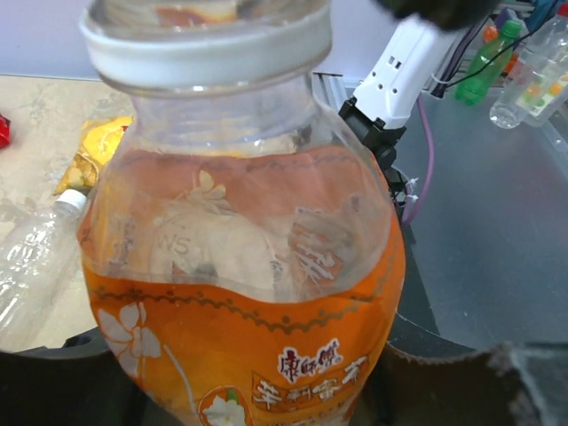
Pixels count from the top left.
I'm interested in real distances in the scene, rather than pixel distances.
Question: How far is the point at (431, 269) away from the point at (56, 319)? Answer in a sentence.
Answer: The real-world distance between the point at (431, 269) and the point at (56, 319) is approximately 47.3 cm.

Question: How far is the point at (318, 80) away from the point at (542, 98)? Answer in a sentence.
Answer: The real-world distance between the point at (318, 80) and the point at (542, 98) is approximately 44.7 cm.

Question: How far is the point at (356, 98) away from the point at (519, 406)? Answer in a sentence.
Answer: The real-world distance between the point at (356, 98) and the point at (519, 406) is approximately 43.4 cm.

Question: What's the distance to the point at (356, 98) from the camera position? Answer in a sentence.
Answer: The estimated depth of the point at (356, 98) from the camera is 42.7 cm.

Question: How far is the point at (14, 335) from where the picture was taken? Answer in a sentence.
Answer: The estimated depth of the point at (14, 335) from the camera is 36.1 cm.

Question: Can you tell how far the point at (56, 319) is from the camera? Answer in a sentence.
Answer: The camera sees the point at (56, 319) at a depth of 37.9 cm.

Question: Depth of the point at (542, 98) from the viewer? Answer in a sentence.
Answer: The point at (542, 98) has a depth from the camera of 67.8 cm.

Question: closer one? the point at (318, 80) / the point at (519, 406)
Answer in a sentence.
Answer: Between the point at (519, 406) and the point at (318, 80), the nearer to the camera turns out to be the point at (519, 406).

